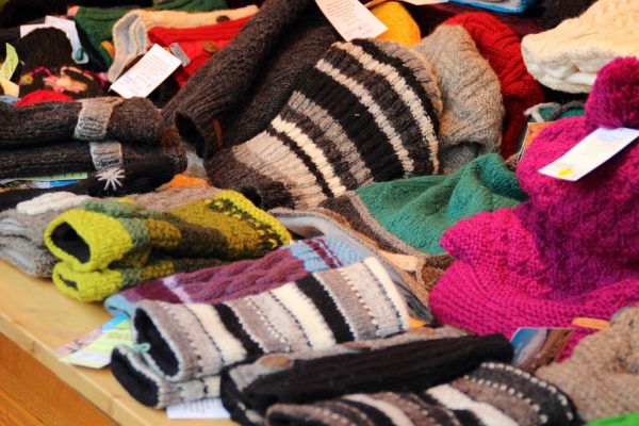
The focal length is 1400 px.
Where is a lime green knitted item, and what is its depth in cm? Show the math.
Location: (153, 242)
Edges: (53, 255), (281, 225)
Size in pixels = sqrt((281 - 53)^2 + (255 - 225)^2) = 230 px
Physical size: about 17.2 cm
Distance = focal length * physical size / size in pixels = 1400 * 17.2 / 230 = 104.7 cm
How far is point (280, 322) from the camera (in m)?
0.94
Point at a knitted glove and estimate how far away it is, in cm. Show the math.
Location: (272, 322)
Edges: (137, 341), (399, 296)
Size in pixels = sqrt((399 - 137)^2 + (341 - 296)^2) = 266 px
Physical size: about 17.9 cm
Distance = focal length * physical size / size in pixels = 1400 * 17.9 / 266 = 94.2 cm
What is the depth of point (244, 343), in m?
0.92
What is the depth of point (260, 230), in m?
1.11
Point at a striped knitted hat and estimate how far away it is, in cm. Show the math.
Location: (342, 129)
Edges: (220, 186), (433, 80)
Size in pixels = sqrt((433 - 220)^2 + (186 - 80)^2) = 238 px
Physical size: about 22.1 cm
Distance = focal length * physical size / size in pixels = 1400 * 22.1 / 238 = 130.0 cm
